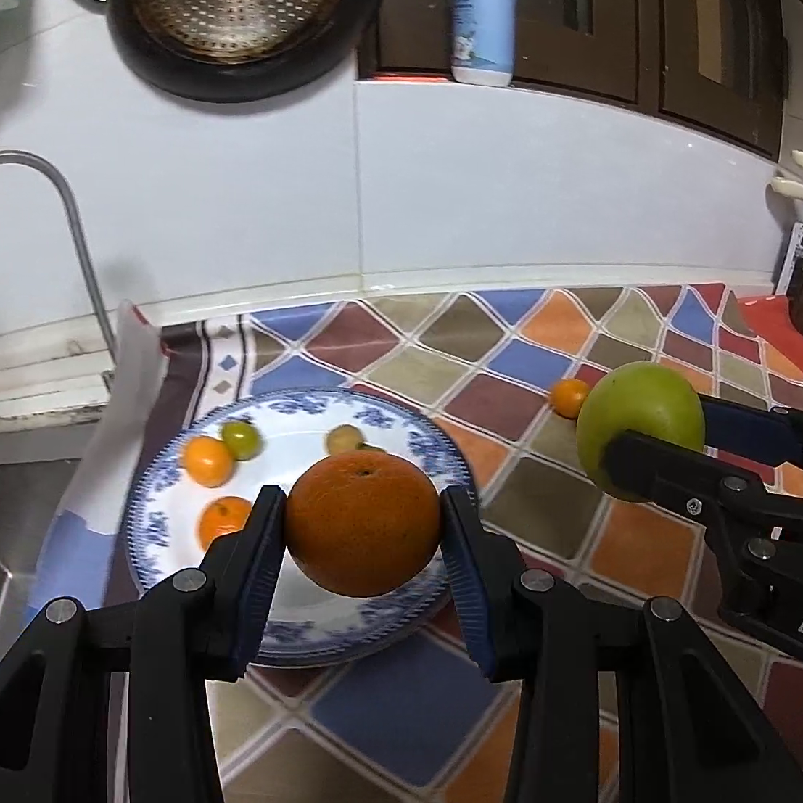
**If the robot clears objects from left to right in the image, which does it pick first, the small orange located at (x=207, y=458) or the large orange located at (x=365, y=511)?
a. the large orange b. the small orange**
b

**Sorting items by how far they are from the camera, closest first, does the large orange located at (x=365, y=511) come after the small orange located at (x=207, y=458)?
a. yes b. no**
b

**Compared with the small orange located at (x=207, y=458), does the large orange located at (x=365, y=511) need the focus ring turned more toward infinity?
a. yes b. no**
b

**Suppose the picture is reflected across a vertical line. Would the large orange located at (x=365, y=511) then sit to the left or right of the small orange located at (x=207, y=458)?
a. left b. right**
a

